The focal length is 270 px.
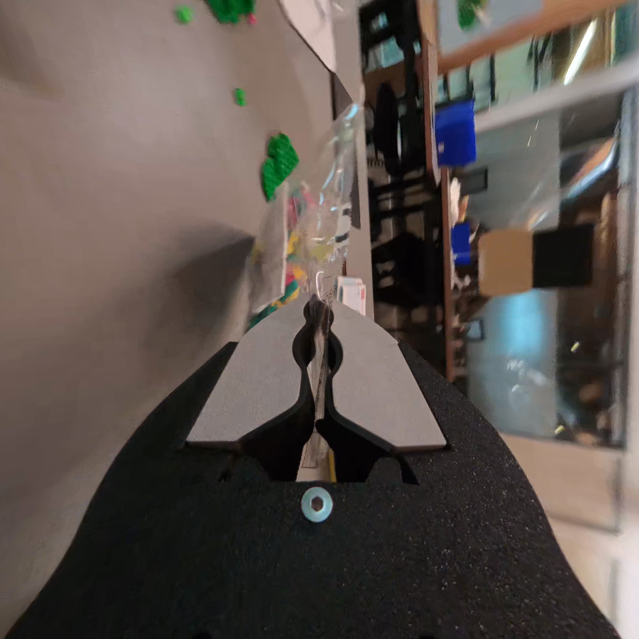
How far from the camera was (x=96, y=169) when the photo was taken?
0.159 metres

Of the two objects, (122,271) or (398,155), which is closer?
(122,271)

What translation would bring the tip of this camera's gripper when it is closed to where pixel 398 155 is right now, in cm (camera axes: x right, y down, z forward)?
(63.0, -130.1, 199.7)

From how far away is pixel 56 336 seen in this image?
0.141 m

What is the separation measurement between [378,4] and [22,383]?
95.42 inches

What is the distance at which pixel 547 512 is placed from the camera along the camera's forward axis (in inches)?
130.80

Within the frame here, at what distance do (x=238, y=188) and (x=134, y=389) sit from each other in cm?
19.7

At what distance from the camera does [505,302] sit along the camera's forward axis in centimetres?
329.2

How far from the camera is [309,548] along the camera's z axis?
0.044 metres

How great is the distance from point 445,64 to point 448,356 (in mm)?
2397

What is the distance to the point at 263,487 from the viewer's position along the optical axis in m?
0.051

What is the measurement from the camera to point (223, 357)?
0.288 feet

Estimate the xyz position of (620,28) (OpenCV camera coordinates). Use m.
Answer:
(2.988, -2.886, 2.661)

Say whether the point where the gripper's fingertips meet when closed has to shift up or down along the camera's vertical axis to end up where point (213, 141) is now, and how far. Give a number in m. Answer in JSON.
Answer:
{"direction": "up", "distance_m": 0.146}

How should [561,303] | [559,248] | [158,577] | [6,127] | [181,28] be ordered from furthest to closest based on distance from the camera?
[561,303]
[559,248]
[181,28]
[6,127]
[158,577]

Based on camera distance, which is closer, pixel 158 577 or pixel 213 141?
pixel 158 577

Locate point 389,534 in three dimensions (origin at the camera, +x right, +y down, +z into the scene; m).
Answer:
(0.012, 0.037, 0.046)

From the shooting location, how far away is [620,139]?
2.734 m

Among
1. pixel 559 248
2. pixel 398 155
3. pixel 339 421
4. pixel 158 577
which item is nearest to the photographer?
pixel 158 577

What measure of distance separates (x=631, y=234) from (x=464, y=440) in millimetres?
4192

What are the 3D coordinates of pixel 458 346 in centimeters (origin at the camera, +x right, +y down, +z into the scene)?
(92.1, 18.0, 178.1)

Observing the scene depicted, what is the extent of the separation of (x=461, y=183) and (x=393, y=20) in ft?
3.965

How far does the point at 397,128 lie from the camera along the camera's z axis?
83.99 inches

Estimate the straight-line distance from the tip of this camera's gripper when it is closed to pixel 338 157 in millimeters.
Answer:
78

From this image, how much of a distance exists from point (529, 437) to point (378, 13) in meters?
4.309

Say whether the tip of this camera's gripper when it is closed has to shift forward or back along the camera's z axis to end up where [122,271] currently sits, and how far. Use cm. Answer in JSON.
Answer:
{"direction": "forward", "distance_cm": 2.6}

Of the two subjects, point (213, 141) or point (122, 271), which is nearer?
point (122, 271)
